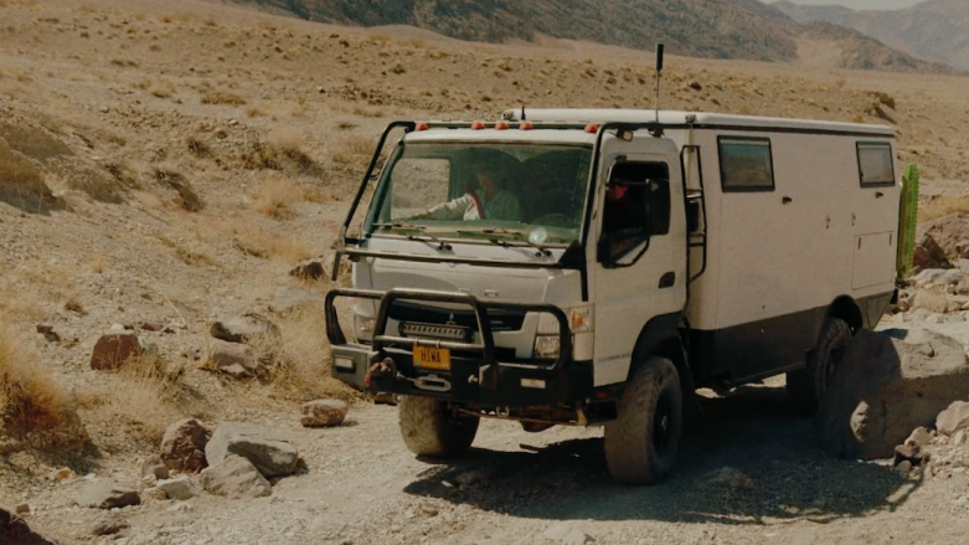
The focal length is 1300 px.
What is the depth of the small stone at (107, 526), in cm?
819.5
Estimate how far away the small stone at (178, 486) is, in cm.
896.1
